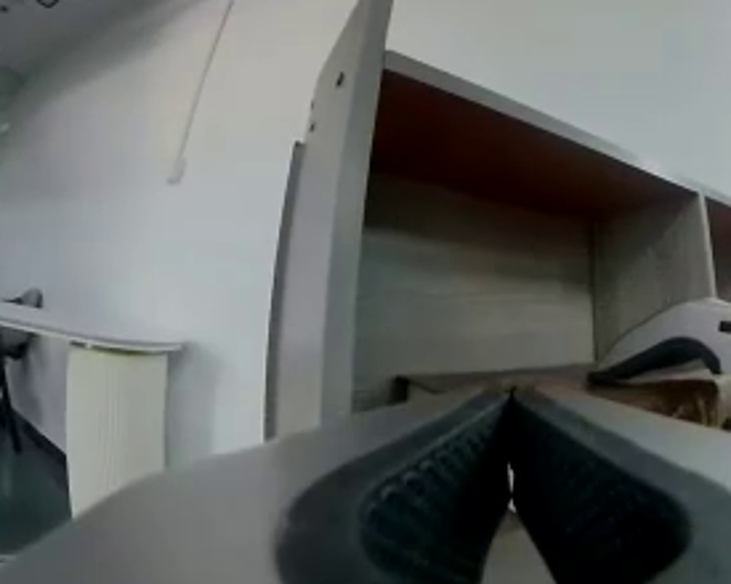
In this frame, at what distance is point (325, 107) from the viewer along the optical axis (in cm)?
21.7

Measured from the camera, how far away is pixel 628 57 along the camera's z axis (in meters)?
0.744

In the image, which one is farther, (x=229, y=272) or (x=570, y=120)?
(x=229, y=272)

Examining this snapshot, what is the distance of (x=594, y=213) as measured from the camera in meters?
0.351

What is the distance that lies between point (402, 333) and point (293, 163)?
145 mm

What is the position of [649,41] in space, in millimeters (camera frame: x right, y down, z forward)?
(706, -636, 714)

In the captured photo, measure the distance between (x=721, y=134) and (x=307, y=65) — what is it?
130.0 cm

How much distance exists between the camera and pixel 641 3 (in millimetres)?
720

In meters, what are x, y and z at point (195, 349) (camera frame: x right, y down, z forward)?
(-0.552, 0.194, 1.369)

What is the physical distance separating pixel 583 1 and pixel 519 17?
0.645ft

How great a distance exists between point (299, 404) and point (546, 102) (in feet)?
3.175

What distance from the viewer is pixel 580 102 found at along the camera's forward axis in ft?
2.654

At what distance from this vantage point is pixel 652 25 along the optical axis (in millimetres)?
708

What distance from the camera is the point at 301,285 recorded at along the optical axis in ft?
0.667

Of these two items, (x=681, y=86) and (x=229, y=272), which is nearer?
(x=681, y=86)

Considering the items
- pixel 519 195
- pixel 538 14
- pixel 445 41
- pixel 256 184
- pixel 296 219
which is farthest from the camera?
pixel 256 184

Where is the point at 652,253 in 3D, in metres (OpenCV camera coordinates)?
(0.261, -0.025, 0.308)

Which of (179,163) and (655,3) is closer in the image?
(655,3)

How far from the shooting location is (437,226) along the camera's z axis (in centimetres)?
31.9

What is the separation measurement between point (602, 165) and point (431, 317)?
174 millimetres

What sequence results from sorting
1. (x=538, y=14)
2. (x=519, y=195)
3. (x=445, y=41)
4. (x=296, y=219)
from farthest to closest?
1. (x=445, y=41)
2. (x=538, y=14)
3. (x=519, y=195)
4. (x=296, y=219)

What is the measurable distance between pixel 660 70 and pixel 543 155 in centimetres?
88.1

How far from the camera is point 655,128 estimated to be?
2.338ft
